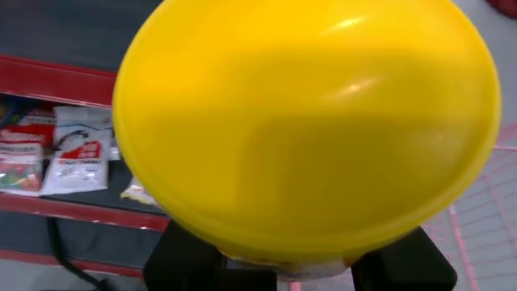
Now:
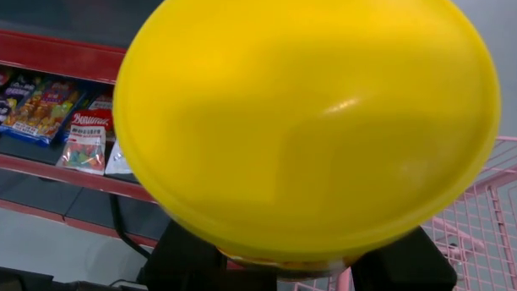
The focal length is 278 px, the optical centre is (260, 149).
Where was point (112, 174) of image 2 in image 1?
[50, 195]
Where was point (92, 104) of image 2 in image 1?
[23, 119]
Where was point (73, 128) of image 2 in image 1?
[0, 146]
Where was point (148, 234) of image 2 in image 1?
[94, 258]
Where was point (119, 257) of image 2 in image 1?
[59, 287]
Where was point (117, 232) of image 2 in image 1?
[57, 258]
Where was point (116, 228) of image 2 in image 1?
[55, 255]
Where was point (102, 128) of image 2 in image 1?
[37, 145]
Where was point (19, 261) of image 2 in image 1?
out of view
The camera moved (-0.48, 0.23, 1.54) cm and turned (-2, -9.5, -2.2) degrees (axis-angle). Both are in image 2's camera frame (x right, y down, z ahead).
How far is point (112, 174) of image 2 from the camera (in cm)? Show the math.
Same point in image 1: (50, 195)
Lens distortion: small
Corrected for the turn = (50, 195) rotated by (2, 9.5, 2.2) degrees = (114, 175)
Shift in x = 114 - 112 = 2 px, too small to triangulate
Depth by eye ~ 68.3 cm
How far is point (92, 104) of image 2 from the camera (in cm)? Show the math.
Same point in image 1: (23, 119)
Lens distortion: small
Corrected for the turn = (23, 119) rotated by (2, 9.5, 2.2) degrees = (94, 106)
Shift in x = 94 - 92 = 2 px, too small to triangulate
Depth by eye ~ 76.3 cm
